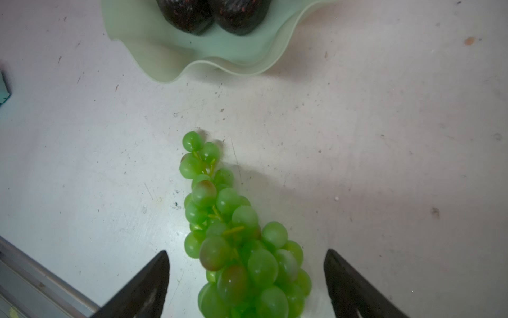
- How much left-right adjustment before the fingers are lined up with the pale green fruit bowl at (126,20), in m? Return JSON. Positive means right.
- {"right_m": -0.109}
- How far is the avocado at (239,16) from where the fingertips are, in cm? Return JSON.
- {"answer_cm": 18.1}
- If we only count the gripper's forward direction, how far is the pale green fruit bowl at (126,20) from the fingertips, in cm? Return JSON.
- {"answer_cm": 14.5}
